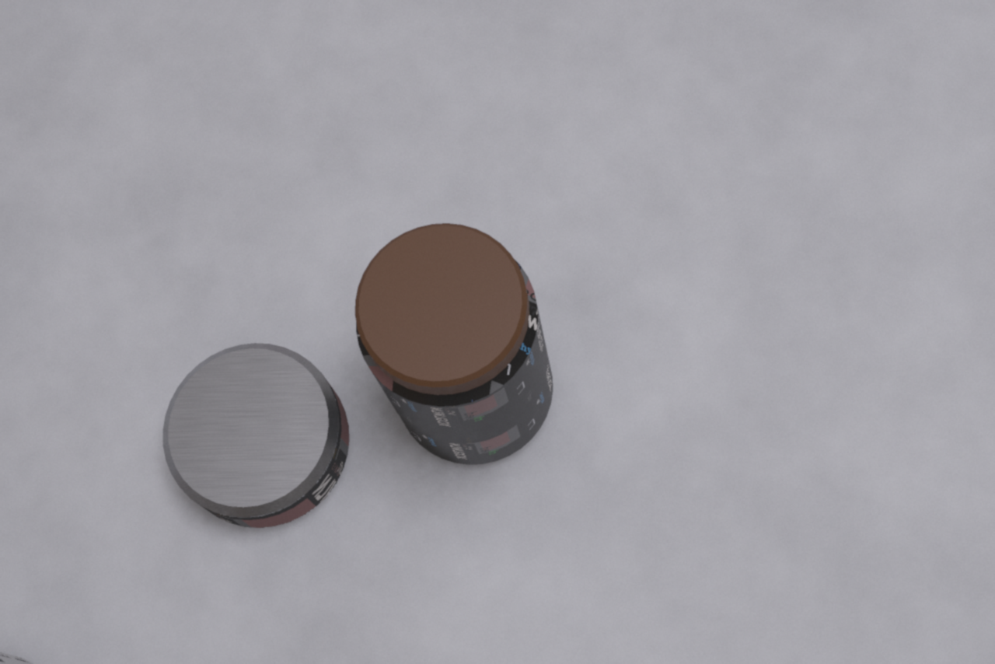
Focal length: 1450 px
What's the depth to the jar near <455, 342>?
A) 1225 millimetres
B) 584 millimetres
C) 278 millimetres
B
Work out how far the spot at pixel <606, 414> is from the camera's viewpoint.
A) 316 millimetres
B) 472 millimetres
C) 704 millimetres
C
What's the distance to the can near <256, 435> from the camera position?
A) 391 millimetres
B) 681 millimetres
B
